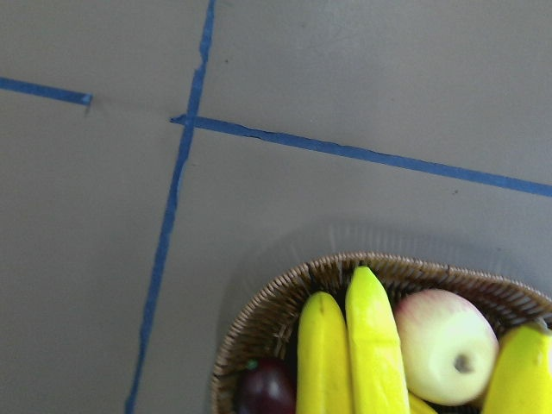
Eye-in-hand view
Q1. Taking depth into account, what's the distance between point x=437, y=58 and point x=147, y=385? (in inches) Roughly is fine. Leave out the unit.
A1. 15

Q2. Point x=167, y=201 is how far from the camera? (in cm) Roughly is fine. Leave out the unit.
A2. 35

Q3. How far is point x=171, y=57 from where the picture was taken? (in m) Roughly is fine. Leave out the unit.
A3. 0.35

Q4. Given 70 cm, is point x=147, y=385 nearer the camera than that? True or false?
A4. true

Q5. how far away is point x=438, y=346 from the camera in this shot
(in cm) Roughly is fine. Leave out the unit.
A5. 28

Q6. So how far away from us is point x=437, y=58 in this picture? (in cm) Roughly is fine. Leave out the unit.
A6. 35

